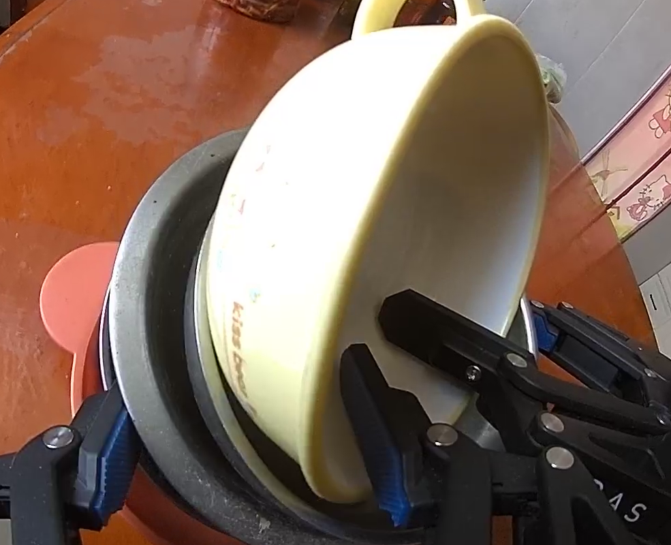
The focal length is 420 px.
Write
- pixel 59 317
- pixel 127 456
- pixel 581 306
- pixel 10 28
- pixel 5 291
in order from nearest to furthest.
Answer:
pixel 127 456 < pixel 59 317 < pixel 5 291 < pixel 10 28 < pixel 581 306

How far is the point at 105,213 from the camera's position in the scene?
0.577ft

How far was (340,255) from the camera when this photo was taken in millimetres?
61

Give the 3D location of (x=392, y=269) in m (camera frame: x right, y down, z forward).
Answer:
(0.019, -0.001, 0.137)

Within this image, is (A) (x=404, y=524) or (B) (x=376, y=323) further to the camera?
(B) (x=376, y=323)

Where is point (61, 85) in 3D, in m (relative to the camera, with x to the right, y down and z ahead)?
(-0.164, -0.116, 0.197)

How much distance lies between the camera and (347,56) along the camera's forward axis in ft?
0.26

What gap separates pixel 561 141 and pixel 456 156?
76.2 cm

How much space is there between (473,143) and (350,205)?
0.08 m

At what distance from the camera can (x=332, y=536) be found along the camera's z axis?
9.1 centimetres

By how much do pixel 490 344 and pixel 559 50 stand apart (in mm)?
1588

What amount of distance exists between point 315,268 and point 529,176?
93mm

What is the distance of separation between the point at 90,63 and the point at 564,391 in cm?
30.7

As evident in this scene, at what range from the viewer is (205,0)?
33.4 centimetres

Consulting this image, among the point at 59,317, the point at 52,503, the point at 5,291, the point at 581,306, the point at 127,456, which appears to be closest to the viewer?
the point at 52,503

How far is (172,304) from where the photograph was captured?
0.10 meters

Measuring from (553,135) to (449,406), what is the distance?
746mm

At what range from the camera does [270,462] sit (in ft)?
0.28

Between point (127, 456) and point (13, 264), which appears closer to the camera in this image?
point (127, 456)

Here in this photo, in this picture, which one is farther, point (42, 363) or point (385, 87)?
point (42, 363)

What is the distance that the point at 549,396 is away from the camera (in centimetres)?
10.0

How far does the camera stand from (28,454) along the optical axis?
0.06m

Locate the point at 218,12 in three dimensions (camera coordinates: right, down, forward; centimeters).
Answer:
(-10.1, -24.7, 33.0)
